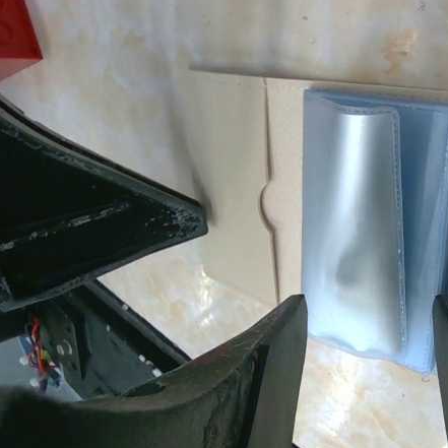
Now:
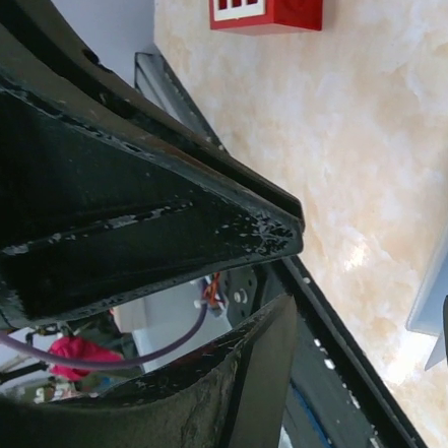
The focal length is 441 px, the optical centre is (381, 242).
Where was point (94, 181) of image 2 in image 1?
moved
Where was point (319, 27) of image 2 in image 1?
[39, 56]
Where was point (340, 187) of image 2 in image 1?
hidden
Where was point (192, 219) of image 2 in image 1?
moved
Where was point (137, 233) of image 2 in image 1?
moved
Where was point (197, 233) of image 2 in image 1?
moved
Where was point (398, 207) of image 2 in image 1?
hidden
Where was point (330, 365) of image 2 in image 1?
[158, 373]
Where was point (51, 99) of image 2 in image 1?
moved
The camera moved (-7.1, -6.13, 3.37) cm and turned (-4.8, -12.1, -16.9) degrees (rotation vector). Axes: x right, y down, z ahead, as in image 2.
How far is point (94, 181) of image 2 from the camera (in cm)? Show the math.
In image 1: it moved, so can't triangulate
Depth by eye ~ 11.7 cm
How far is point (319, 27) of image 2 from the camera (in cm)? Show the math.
In image 1: (39, 56)
Lens distortion: too large to triangulate
Depth by eye ~ 25.9 cm
